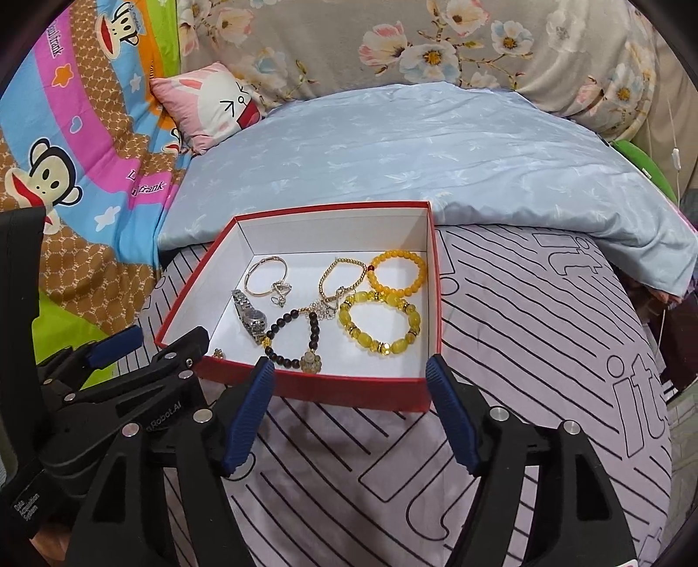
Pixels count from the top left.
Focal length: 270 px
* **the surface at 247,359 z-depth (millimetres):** 242
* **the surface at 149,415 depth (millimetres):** 74
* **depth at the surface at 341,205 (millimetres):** 272
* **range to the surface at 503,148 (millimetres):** 402
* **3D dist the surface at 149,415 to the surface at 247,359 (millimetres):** 170
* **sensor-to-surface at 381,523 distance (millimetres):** 136
